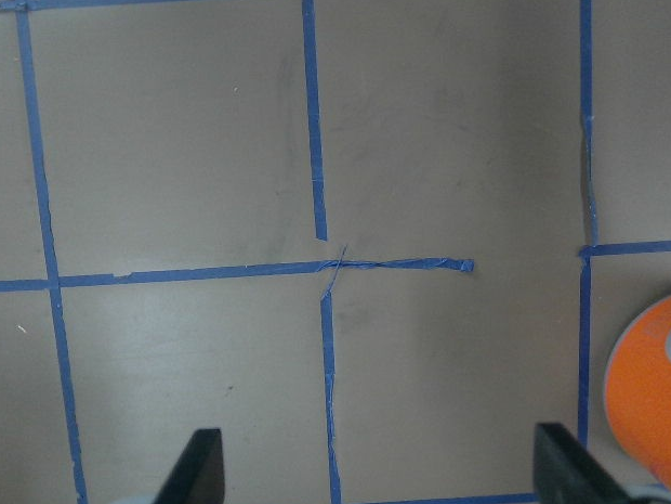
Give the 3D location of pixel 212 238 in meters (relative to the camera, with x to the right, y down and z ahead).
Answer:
(-0.109, -0.012, 0.447)

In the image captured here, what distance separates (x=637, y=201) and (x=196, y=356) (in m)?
0.421

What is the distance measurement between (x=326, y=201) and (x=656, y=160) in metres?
0.292

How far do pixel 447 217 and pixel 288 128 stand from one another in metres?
0.160

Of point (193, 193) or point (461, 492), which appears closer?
point (193, 193)

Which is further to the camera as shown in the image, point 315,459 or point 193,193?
point 315,459

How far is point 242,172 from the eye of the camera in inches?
17.33

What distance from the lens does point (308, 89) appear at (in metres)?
0.431

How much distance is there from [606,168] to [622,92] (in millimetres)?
65

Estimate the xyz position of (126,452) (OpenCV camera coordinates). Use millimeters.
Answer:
(-198, 189, 473)

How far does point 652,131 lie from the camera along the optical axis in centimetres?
43.6

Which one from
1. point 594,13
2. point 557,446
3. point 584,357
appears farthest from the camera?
point 584,357

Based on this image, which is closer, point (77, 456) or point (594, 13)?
point (594, 13)

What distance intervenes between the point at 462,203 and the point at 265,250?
0.590 feet

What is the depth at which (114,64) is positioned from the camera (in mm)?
428

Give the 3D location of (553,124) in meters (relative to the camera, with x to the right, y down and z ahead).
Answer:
(0.189, -0.111, 0.436)

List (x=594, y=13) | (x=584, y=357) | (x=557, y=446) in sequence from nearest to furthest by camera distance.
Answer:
(x=557, y=446)
(x=594, y=13)
(x=584, y=357)

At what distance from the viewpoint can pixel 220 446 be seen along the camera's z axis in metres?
0.144

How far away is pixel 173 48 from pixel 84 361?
0.291 metres

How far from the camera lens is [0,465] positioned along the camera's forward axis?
0.474m

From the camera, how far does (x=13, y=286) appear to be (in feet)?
1.485

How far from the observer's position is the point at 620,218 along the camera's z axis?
1.463 feet

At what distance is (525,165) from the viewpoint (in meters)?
0.440
